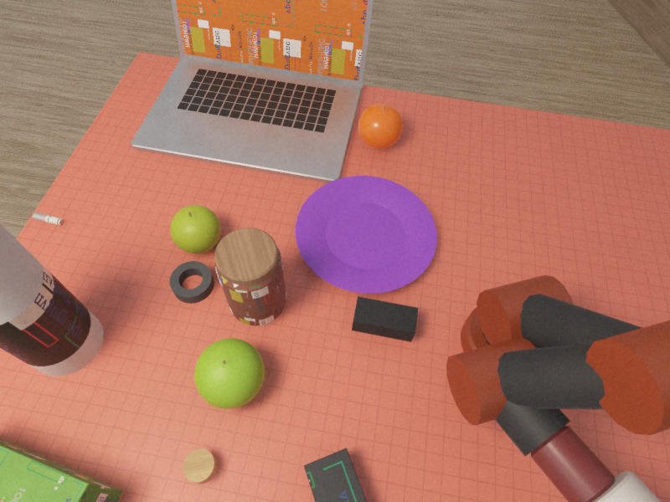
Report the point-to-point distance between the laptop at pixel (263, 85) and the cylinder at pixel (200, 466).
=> 64.1 cm
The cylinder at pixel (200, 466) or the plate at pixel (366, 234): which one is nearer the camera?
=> Going with the cylinder.
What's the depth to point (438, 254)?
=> That's 67.8 cm.
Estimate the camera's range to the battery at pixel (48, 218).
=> 67.6 cm or so.
